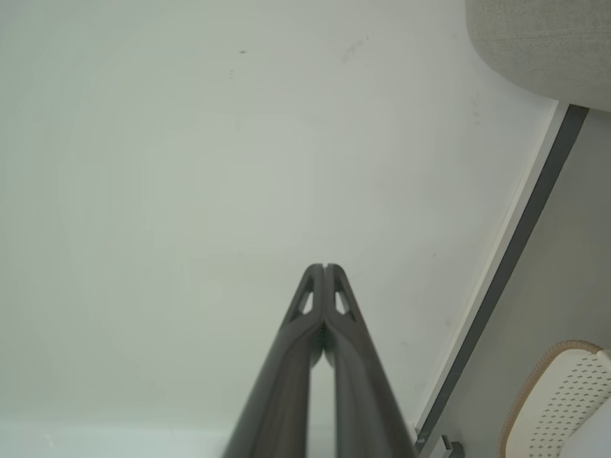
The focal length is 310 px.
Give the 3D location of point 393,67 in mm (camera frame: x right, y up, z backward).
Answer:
(138, 254, -496)

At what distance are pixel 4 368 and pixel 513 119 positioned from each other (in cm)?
130.6

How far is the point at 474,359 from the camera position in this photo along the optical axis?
2.518ft

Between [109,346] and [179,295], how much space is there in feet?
0.85

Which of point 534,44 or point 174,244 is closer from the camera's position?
point 534,44

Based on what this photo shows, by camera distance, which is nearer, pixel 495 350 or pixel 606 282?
pixel 606 282

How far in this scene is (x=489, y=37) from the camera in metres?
0.31

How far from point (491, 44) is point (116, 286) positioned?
77.6 centimetres

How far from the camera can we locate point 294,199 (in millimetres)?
596

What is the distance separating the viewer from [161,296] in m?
0.70

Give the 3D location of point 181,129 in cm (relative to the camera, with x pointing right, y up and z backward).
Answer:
(-20.7, 16.5, -54.6)

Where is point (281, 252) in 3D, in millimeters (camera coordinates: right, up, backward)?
(-51, -49, -647)

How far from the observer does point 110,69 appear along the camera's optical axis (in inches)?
20.02

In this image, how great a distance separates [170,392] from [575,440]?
916 mm

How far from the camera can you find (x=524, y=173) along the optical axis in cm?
56.4

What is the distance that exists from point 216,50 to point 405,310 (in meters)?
0.63

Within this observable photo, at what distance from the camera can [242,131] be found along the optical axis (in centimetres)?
54.6

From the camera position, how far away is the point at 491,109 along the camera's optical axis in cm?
51.8

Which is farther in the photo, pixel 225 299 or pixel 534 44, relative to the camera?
pixel 225 299

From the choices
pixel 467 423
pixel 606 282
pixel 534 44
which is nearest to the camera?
pixel 534 44

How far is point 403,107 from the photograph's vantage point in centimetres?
52.1

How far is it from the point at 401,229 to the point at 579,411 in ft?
1.34

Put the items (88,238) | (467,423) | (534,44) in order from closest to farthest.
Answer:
(534,44), (88,238), (467,423)
